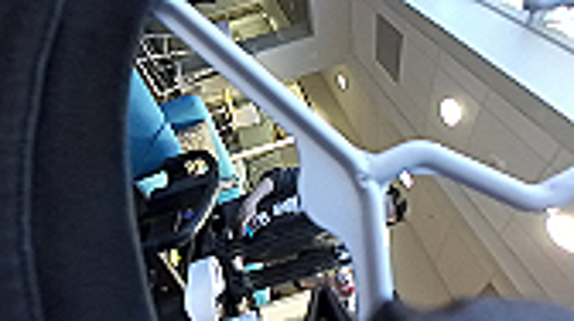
Which one is closer to the lens, the point at (169, 285) or the point at (186, 175), in this image?
[1] the point at (186, 175) [2] the point at (169, 285)
Answer: 2
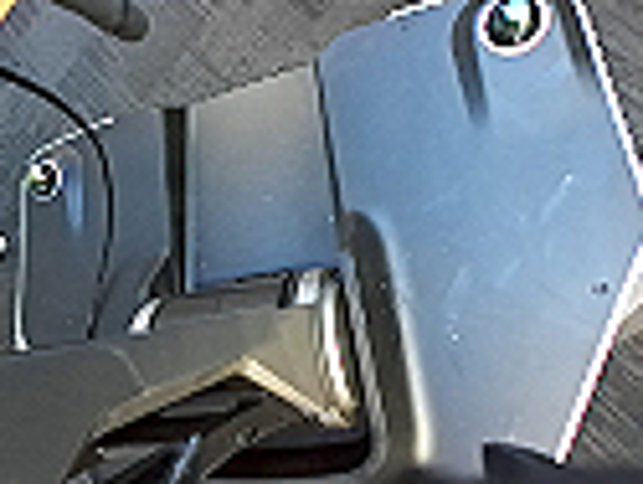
Which one is closer to the lens, the point at (100, 64) or the point at (614, 409), in this image?
[1] the point at (100, 64) [2] the point at (614, 409)
Answer: 2
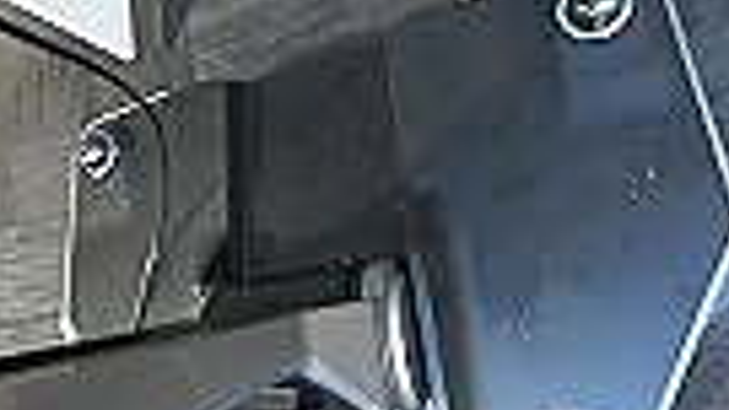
Which one is closer to the lens, the point at (29, 121) or the point at (434, 18), in this image?
[1] the point at (434, 18) [2] the point at (29, 121)
Answer: 1
